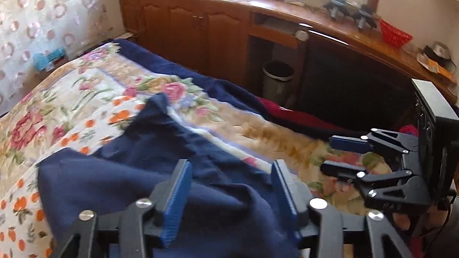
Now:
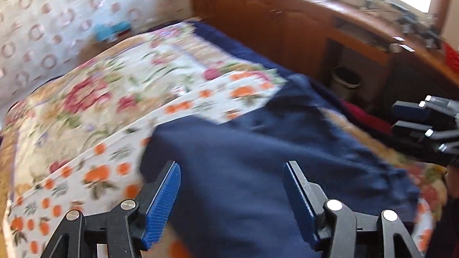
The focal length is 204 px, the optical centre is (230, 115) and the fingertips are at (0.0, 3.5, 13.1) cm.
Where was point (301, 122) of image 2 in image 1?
[152, 142]
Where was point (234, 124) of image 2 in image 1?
[99, 152]
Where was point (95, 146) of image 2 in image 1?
[18, 180]
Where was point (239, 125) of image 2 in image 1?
[101, 152]
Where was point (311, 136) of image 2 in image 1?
[161, 156]
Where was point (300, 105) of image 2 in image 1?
[156, 125]
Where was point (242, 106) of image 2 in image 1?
[117, 131]
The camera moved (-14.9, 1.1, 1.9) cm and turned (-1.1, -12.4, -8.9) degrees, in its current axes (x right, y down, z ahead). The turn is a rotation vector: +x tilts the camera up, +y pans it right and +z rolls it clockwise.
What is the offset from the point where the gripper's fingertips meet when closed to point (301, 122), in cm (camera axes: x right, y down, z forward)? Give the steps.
In image 1: (152, 142)
Lens distortion: small
Corrected for the turn = (152, 142) rotated by (1.1, 12.4, 8.9) degrees = (197, 128)
Shift in x = 197 - 301 = -104 px
Pixels from centre = 197 - 230 = -33 px
Depth = (focal length × move right - pixels from centre × move ahead) / shift = (204 × (-14.9) - (-33) × 1.9) / (-104) = (-3039.6 - (-62.7)) / (-104) = -2976.9 / (-104) = 28.6 cm
Right of the camera ≈ 10.5 cm
Down from the camera ≈ 0.9 cm
From the fingertips = (right, down, depth) - fingertips = (10.5, 0.9, 28.6) - (0.0, 3.5, 13.1) = (10.5, -2.6, 15.5) cm
Is that point where the fingertips would close? no
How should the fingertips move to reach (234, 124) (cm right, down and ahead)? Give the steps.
In image 1: (99, 152)
Lens distortion: too large to triangulate
Depth by eye ≈ 28.5 cm
Right of the camera = (x - centre x) × depth / focal length = (234 - 230) × 28.5 / 204 = 0.6 cm
Down from the camera = (y - centre y) × depth / focal length = (124 - 115) × 28.5 / 204 = 1.3 cm
From the fingertips = (right, down, depth) - fingertips = (0.6, 1.3, 28.5) - (0.0, 3.5, 13.1) = (0.6, -2.2, 15.4) cm
Is that point where the fingertips would close? no
